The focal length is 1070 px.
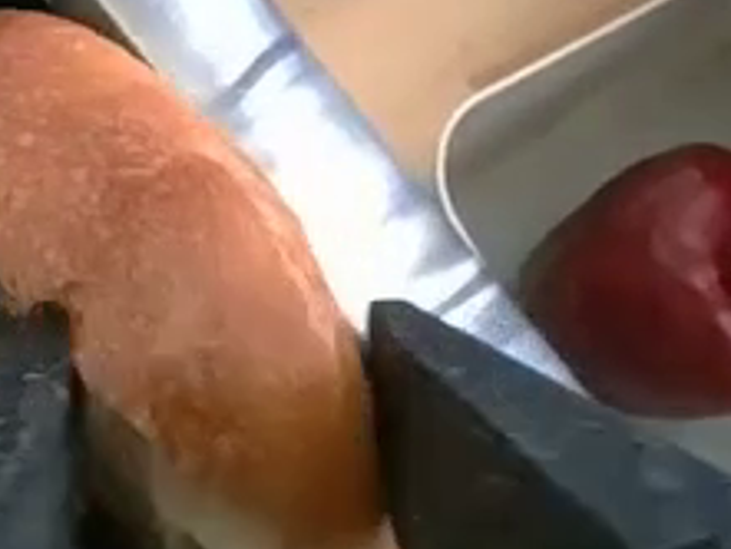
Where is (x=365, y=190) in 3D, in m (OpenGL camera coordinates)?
(-0.001, 0.011, -0.134)

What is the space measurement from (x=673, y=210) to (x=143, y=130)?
19.3cm

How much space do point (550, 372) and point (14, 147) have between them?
0.242 feet

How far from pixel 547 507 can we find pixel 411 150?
27.3cm

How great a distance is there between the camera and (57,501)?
8.2cm

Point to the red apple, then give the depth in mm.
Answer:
[692, 272], 271 mm

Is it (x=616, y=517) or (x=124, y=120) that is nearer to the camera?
(x=616, y=517)

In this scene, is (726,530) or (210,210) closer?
(726,530)

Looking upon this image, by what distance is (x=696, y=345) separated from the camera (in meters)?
0.274

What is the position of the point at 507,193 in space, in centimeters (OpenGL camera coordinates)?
(4.2, 2.6, -34.8)

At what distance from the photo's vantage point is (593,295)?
0.289 meters

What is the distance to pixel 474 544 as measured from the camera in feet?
0.284

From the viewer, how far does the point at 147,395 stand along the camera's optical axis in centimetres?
9.3

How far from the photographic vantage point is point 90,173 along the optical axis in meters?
0.101

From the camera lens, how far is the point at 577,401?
0.287 ft

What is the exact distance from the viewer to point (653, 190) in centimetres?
27.9

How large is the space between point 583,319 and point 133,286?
21.3 cm

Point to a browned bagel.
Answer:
(140, 272)
